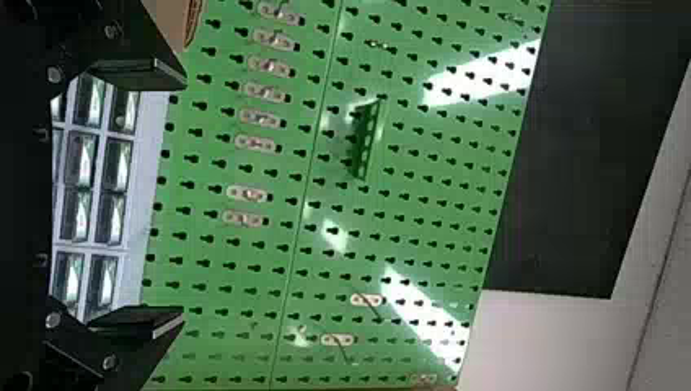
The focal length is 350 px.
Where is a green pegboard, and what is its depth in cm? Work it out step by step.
Location: (382, 178)
Edges: (157, 194), (502, 194)
Size in pixels = 502 - 157 = 345 px
Real size ≈ 75.0 cm
Distance from the camera = focal length * real size / size in pixels = 350 * 75.0 / 345 = 76.1 cm
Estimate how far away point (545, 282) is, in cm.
100.7
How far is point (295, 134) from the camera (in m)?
0.695
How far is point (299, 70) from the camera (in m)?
0.680
